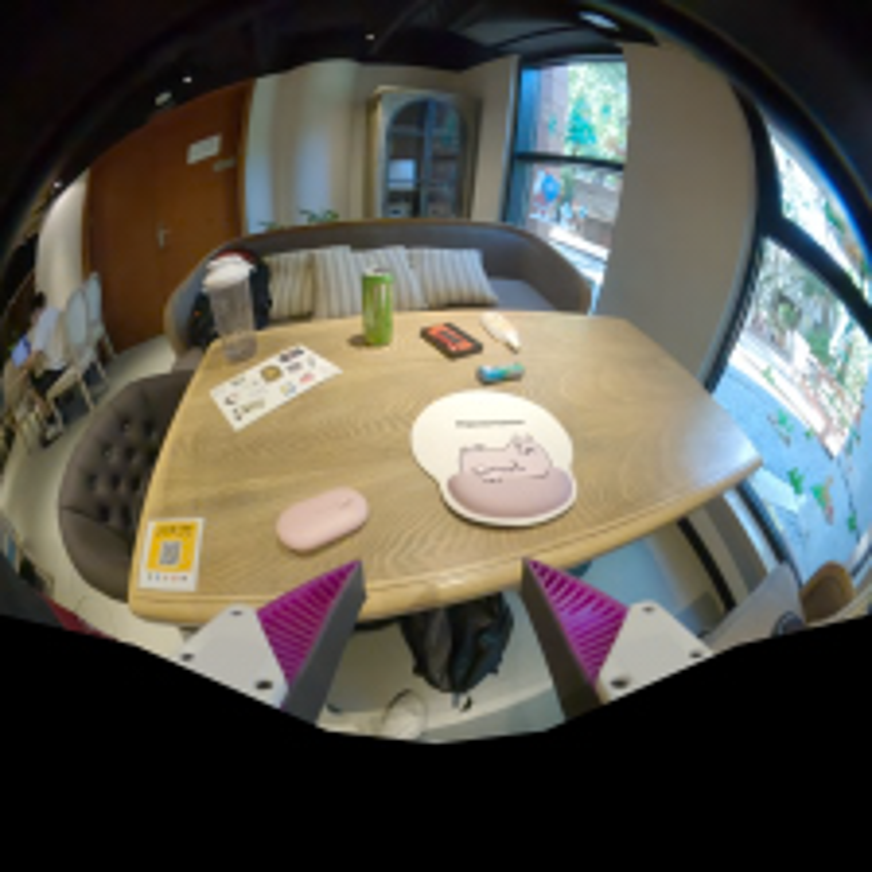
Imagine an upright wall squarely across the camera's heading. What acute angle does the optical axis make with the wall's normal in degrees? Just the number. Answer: 44
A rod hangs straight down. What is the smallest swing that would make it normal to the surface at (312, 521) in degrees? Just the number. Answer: 1
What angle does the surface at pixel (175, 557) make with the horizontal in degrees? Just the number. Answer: 1
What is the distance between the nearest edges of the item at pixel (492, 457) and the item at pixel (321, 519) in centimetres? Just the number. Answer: 8.6
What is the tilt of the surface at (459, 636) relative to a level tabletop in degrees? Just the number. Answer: 48
